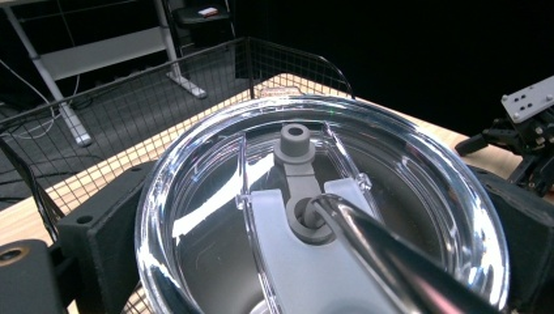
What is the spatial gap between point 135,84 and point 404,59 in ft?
6.12

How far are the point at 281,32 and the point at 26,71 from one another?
1513 millimetres

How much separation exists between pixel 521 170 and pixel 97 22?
2.12m

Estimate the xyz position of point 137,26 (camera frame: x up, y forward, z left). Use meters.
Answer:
(0.861, 1.859, 0.920)

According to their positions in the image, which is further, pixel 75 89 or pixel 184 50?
pixel 184 50

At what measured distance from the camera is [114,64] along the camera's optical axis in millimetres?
2070

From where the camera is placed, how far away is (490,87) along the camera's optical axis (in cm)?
71.1

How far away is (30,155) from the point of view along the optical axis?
4.931 feet

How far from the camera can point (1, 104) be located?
172.6cm

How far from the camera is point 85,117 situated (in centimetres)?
177.3

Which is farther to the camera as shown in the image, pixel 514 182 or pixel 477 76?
pixel 477 76

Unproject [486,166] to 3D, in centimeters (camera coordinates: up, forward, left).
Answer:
(-1.5, 43.6, -32.5)

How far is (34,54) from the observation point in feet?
4.92

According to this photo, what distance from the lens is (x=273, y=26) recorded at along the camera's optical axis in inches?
53.83

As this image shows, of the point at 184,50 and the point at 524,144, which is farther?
the point at 184,50

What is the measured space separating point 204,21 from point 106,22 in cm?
61.1

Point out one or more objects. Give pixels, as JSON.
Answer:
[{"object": "metal straw", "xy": [392, 261]}, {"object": "clear lid", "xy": [216, 195]}]

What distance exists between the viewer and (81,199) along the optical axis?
41.1 centimetres
